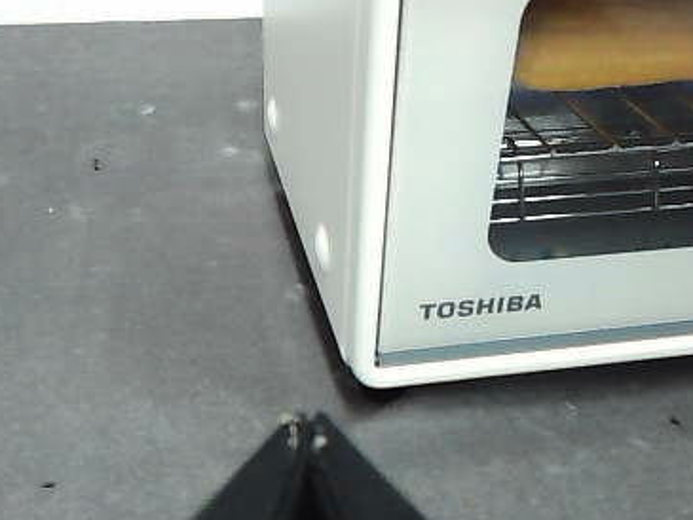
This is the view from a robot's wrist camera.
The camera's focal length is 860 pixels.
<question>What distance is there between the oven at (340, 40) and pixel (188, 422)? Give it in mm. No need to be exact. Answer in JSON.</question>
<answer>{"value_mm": 145}</answer>
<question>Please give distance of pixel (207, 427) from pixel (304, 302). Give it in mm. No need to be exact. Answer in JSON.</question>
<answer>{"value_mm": 85}</answer>
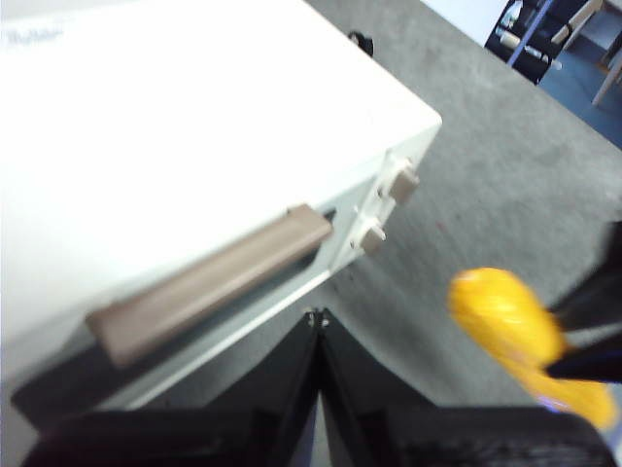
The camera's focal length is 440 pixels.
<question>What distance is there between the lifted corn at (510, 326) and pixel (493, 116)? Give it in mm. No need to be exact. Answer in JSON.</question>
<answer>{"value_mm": 608}</answer>
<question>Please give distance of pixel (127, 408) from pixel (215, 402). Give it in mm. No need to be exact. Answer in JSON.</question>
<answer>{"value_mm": 300}</answer>
